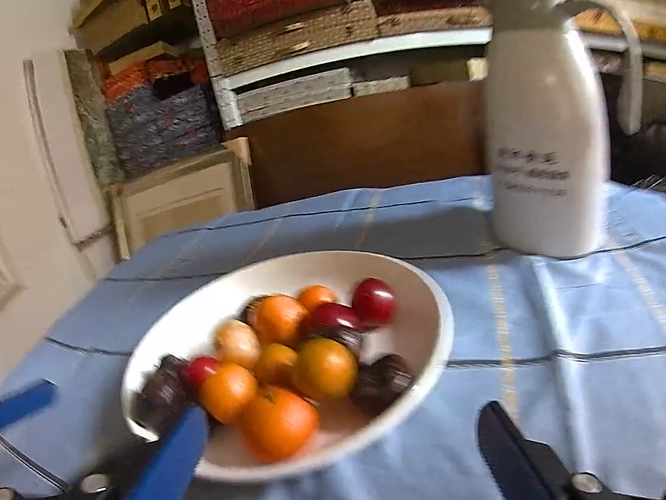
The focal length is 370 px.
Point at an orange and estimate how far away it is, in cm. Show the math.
Position in the image: (278, 421)
Edges: (249, 403), (303, 446)
Size in the image = √((303 − 249)² + (446 − 403)²) = 69 px
True size ≈ 3.8 cm
Distance = focal length × true size ÷ size in the image = 370 × 3.8 ÷ 69 = 20.4 cm
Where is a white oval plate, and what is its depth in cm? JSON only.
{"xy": [419, 333], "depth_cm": 26.9}
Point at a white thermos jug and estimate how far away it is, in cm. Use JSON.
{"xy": [547, 158], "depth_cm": 29.5}
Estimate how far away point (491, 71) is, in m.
0.31
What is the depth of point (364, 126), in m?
1.06
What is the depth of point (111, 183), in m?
1.33
